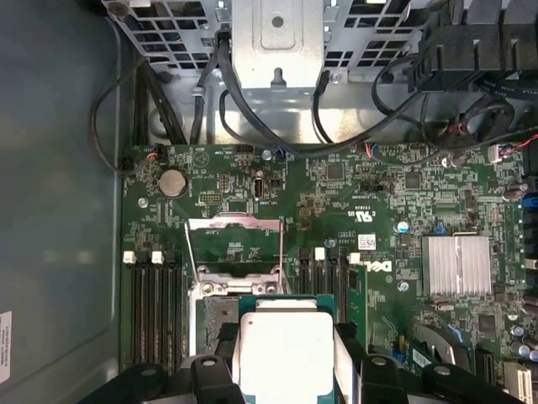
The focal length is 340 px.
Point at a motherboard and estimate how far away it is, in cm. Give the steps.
Location: (412, 246)
Edge pixels: (122, 253), (521, 265)
Size in pixels = √((521 - 122)² + (265 - 253)²) = 399 px
Actual size ≈ 29.1 cm
Distance = focal length · actual size / size in pixels = 340 · 29.1 / 399 = 24.8 cm
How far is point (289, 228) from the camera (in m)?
0.25
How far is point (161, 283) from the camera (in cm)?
24.6
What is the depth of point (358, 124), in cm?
26.8
